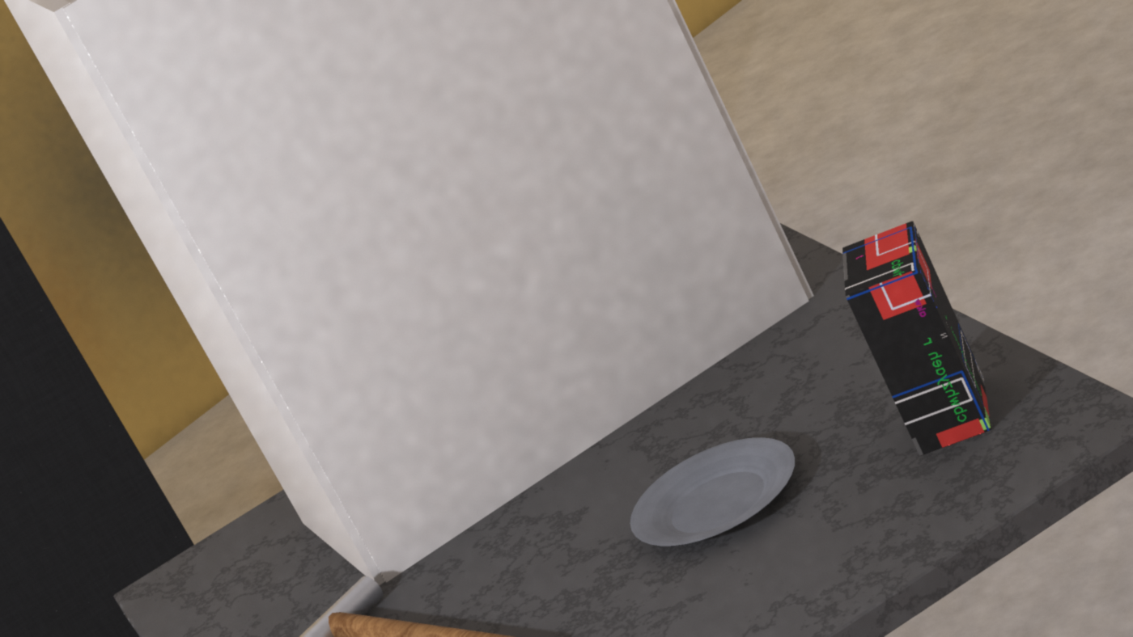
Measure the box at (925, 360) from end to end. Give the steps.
Actual span ~ 19.0 cm
Edges: (869, 237), (961, 440)
Apparent span = sqrt((961 - 869)**2 + (440 - 237)**2) = 223 px
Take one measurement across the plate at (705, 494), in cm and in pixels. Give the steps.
Actual span ~ 15.7 cm
Edges: (632, 531), (792, 451)
Apparent span = sqrt((792 - 632)**2 + (531 - 451)**2) = 179 px
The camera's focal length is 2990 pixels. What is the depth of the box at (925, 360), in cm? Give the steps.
Distance = focal length * actual span / apparent span = 2990 * 19.0 / 223 = 254.8 cm
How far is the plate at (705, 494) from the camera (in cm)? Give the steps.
Distance = focal length * actual span / apparent span = 2990 * 15.7 / 179 = 262.3 cm
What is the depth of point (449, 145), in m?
2.715
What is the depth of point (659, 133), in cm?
279.9
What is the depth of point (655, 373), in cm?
285.3
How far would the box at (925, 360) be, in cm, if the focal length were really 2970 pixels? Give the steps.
Distance = focal length * actual span / apparent span = 2970 * 19.0 / 223 = 253.0 cm
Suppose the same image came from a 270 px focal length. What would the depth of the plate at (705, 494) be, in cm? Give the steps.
Distance = focal length * actual span / apparent span = 270 * 15.7 / 179 = 23.7 cm
